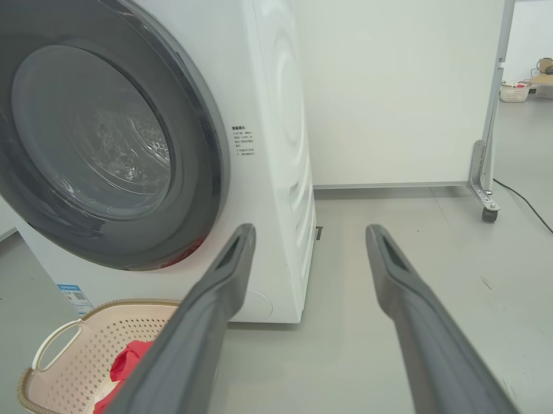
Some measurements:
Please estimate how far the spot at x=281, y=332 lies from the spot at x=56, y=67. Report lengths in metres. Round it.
0.64 meters
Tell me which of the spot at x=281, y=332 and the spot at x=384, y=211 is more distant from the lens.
The spot at x=384, y=211
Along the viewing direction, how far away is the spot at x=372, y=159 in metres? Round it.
1.10 meters
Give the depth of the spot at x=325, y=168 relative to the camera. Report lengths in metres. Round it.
1.16 meters
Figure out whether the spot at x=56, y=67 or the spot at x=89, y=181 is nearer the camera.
The spot at x=56, y=67
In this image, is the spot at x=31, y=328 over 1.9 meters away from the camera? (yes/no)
No
